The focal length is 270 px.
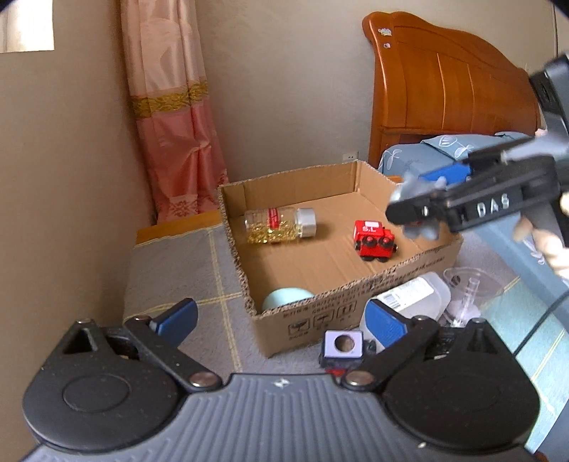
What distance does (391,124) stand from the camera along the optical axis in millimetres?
954

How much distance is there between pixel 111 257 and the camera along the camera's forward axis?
0.41 m

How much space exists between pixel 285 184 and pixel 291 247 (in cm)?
11.8

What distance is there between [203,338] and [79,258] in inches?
8.59

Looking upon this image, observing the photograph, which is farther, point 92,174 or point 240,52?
point 240,52

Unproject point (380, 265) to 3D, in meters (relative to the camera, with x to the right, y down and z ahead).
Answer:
(0.124, 0.035, 0.318)

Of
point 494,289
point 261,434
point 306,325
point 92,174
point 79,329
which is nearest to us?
point 261,434

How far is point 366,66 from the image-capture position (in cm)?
95.0

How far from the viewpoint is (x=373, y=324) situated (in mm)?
130

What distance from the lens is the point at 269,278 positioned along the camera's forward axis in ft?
1.02

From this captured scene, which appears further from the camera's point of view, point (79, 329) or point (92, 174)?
point (92, 174)

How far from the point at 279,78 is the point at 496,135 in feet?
4.20

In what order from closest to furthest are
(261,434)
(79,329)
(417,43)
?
(261,434)
(79,329)
(417,43)

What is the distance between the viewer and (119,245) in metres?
0.46

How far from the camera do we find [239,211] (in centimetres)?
41.5

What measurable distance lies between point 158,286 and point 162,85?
1.700 feet

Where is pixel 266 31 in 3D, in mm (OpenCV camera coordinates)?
(-60, -795, 791)

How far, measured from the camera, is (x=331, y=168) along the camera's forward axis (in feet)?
1.42

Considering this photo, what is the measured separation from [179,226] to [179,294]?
0.15 m

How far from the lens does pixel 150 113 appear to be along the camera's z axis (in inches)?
22.84

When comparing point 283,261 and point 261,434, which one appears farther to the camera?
point 283,261

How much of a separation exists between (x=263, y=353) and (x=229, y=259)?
155 millimetres

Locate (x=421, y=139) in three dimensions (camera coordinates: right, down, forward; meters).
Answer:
(0.635, -0.446, 1.024)
